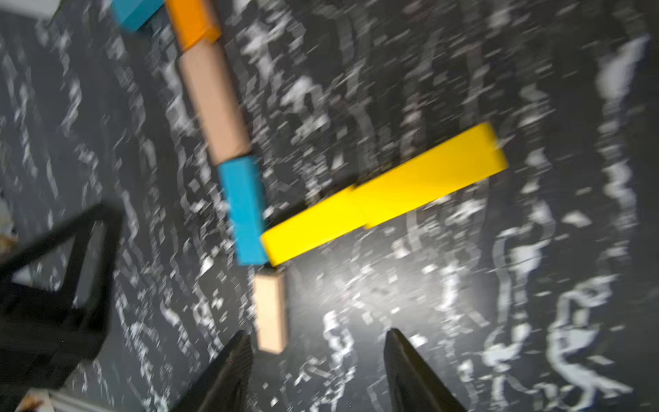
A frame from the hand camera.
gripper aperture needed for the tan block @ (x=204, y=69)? Maybe 3.7 cm.
